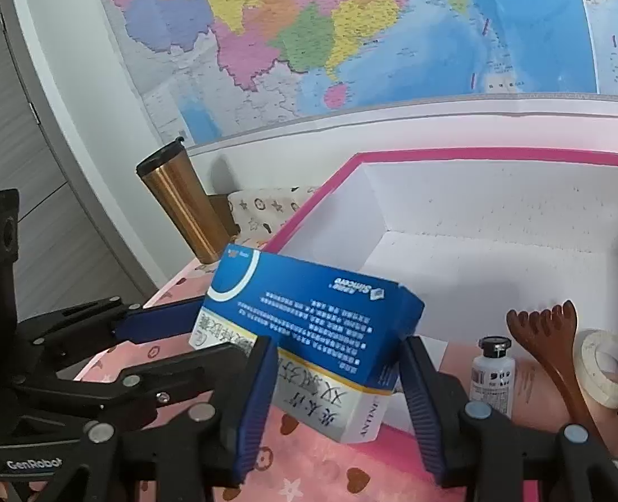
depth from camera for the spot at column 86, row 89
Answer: roughly 829 mm
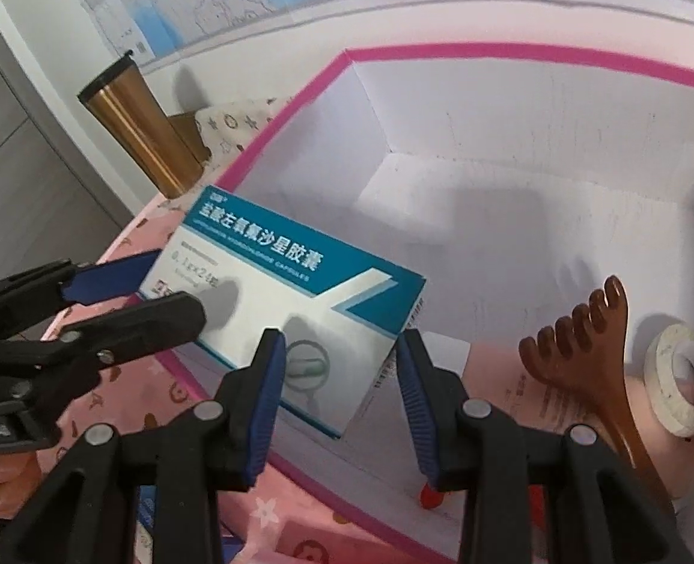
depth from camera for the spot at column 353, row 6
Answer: roughly 239 mm
